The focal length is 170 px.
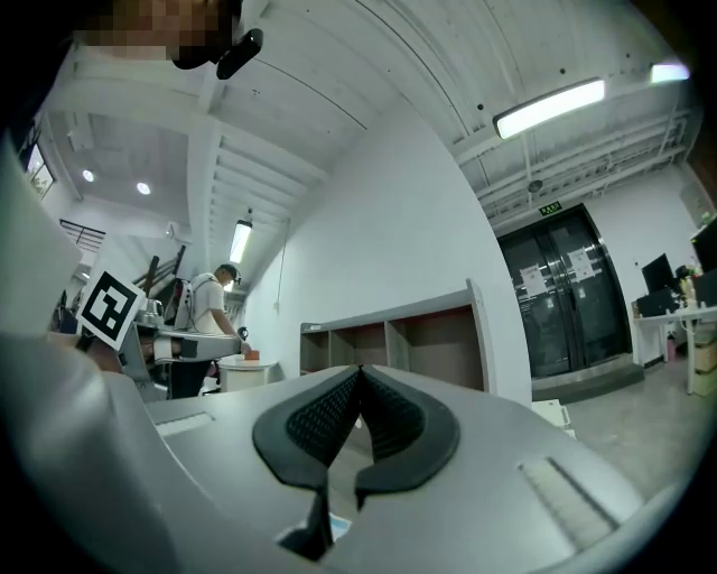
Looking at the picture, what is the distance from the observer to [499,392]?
31.5 centimetres

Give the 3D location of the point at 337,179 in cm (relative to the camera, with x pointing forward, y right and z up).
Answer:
(128.5, -21.3, 86.9)

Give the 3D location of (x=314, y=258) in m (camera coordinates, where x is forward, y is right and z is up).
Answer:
(1.242, -0.369, 0.188)

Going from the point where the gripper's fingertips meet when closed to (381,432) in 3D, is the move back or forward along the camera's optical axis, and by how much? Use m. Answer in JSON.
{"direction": "back", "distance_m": 0.025}

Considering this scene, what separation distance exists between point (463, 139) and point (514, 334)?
5.978 feet

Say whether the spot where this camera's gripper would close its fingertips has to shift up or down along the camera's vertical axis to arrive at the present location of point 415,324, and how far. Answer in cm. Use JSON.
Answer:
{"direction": "down", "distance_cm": 8.6}

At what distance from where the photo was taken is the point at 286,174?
1.552m

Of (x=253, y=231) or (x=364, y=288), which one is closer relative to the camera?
(x=364, y=288)

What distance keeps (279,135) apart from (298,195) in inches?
30.64

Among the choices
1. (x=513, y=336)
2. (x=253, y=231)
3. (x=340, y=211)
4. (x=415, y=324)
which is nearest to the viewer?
(x=513, y=336)

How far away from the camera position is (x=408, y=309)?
57.2 centimetres

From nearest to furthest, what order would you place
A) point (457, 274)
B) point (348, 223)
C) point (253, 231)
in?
point (457, 274), point (348, 223), point (253, 231)

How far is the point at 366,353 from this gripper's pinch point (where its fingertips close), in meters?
0.616

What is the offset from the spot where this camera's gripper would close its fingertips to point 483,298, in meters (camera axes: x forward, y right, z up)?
(0.305, 0.341, 0.010)

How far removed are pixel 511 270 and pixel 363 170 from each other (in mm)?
2742

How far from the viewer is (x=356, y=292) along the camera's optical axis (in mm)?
804

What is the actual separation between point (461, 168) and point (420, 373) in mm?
2051

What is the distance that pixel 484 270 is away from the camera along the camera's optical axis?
42.2cm

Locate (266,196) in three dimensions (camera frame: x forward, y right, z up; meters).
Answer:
(1.785, -1.196, 1.066)

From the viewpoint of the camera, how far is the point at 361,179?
1010 millimetres

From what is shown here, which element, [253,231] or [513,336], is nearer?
[513,336]

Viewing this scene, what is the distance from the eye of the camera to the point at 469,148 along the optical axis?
3.729 feet

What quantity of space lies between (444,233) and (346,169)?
1.092 metres

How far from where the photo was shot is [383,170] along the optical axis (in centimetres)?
85.9

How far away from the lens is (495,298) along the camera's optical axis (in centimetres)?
38.6

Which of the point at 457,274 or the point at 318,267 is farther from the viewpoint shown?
the point at 318,267

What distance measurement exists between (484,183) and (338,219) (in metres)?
1.886
